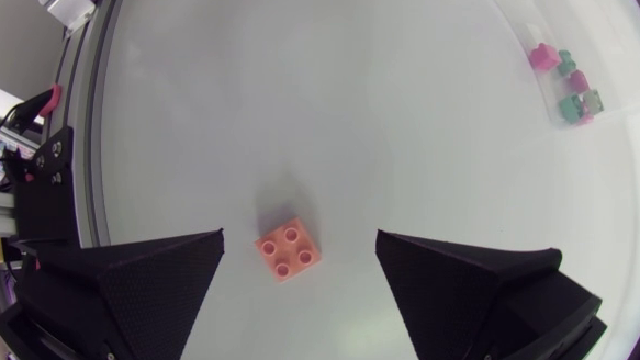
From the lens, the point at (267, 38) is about 187mm away.
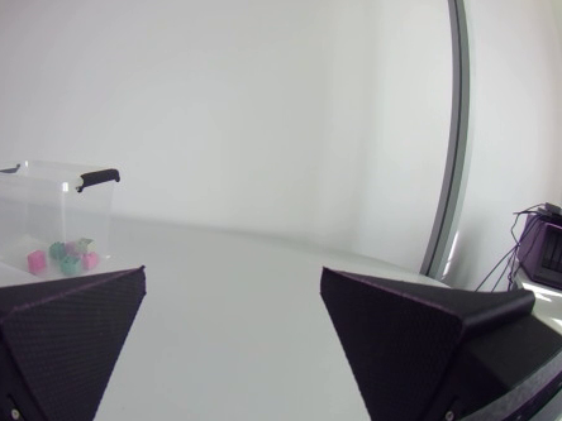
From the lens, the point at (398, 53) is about 766mm away.
